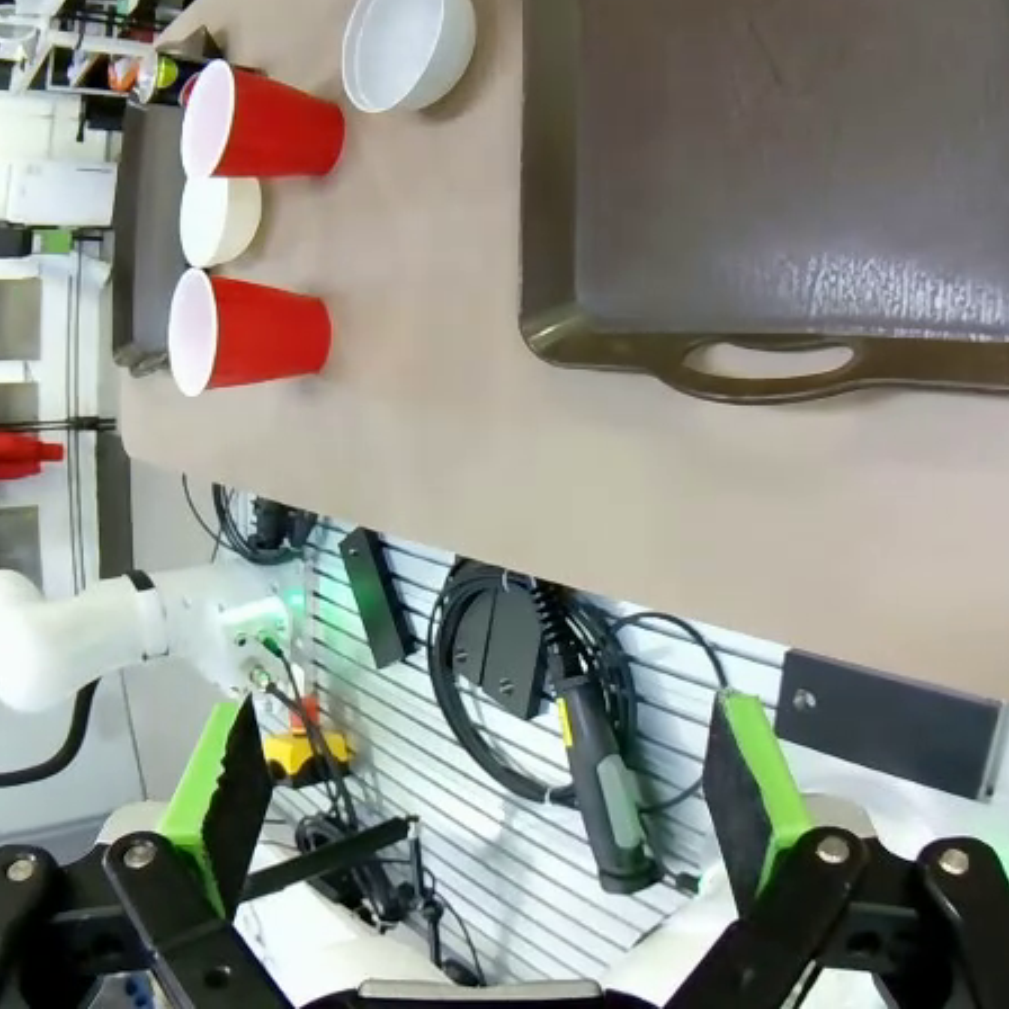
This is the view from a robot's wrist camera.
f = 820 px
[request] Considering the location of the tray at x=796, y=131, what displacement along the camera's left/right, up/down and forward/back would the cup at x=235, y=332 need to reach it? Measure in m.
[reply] Right by 0.318 meters / up by 0.049 meters / back by 0.241 meters.
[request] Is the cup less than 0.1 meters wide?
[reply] Yes.
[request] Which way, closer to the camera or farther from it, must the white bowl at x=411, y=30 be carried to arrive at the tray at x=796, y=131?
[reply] Closer.
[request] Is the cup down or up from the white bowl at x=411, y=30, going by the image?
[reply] Down.
